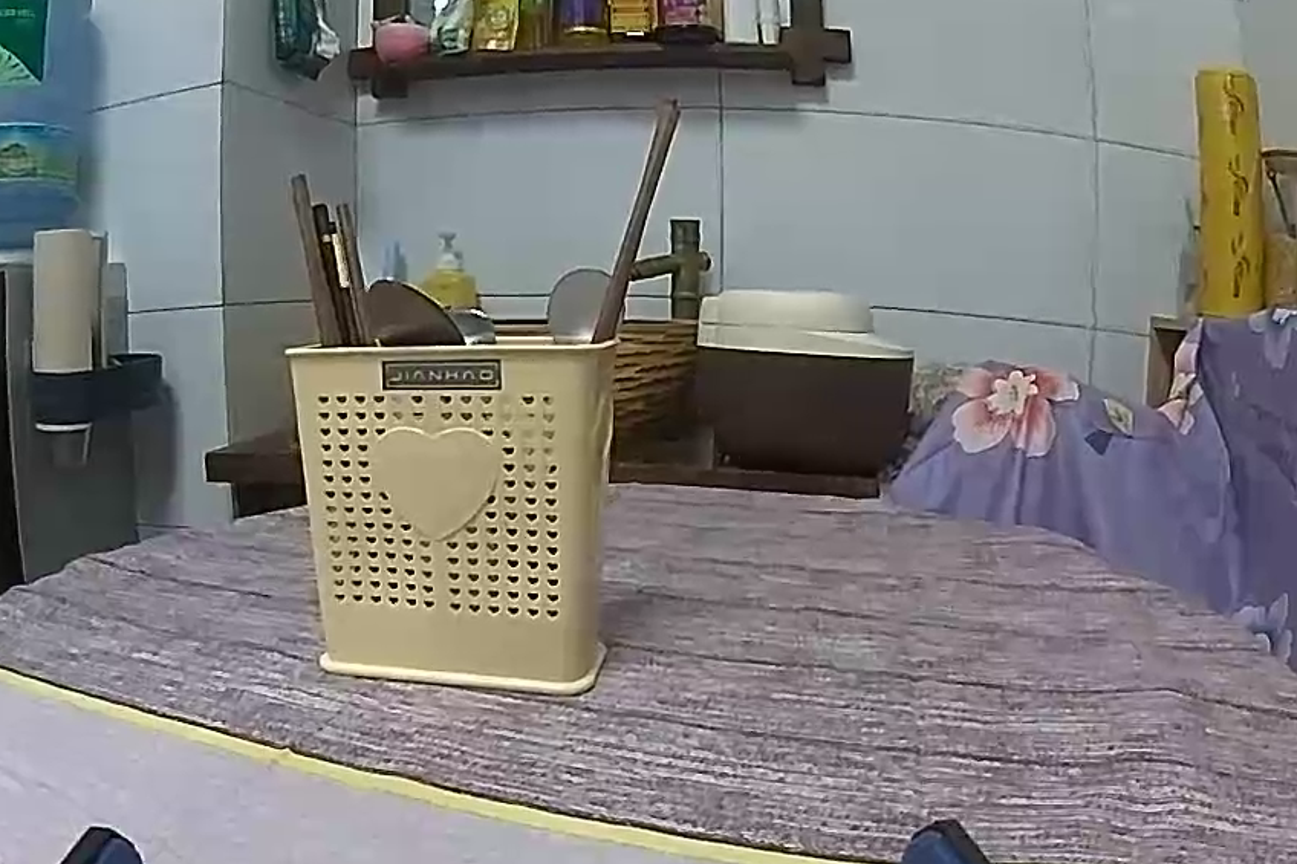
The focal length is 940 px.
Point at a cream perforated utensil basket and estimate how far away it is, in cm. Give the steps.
Pixel: (455, 471)
Edges: (310, 511), (600, 519)
Apparent size = sqrt((600 - 310)^2 + (519 - 511)^2) = 290 px
Physical size: about 13.2 cm
Distance from the camera = focal length * physical size / apparent size = 940 * 13.2 / 290 = 42.8 cm
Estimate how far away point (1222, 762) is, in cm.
30.7
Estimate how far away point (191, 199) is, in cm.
110.3
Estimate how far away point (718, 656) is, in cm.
45.7
